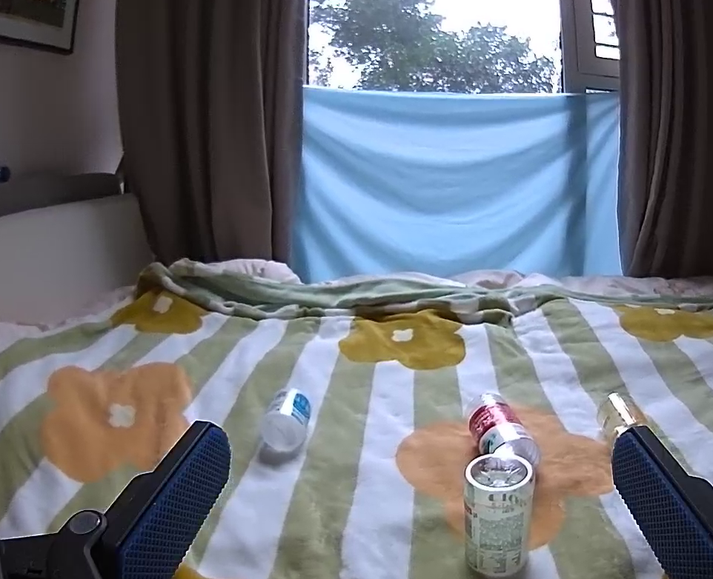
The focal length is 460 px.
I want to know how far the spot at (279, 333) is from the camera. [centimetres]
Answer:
The depth is 91.3 cm.
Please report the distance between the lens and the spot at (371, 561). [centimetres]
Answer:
The camera is 37.6 cm from the spot at (371, 561).
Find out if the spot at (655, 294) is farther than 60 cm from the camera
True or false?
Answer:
true
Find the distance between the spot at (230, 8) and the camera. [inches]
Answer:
Around 43.7 in.
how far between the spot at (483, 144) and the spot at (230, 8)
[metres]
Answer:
About 0.887 m.
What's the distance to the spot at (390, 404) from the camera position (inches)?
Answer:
Close to 26.7 in.
